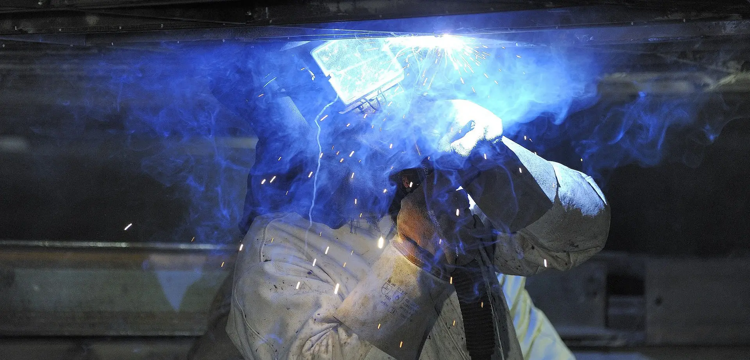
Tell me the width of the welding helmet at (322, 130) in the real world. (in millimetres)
287 mm

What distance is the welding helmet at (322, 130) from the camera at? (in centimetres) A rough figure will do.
94 cm

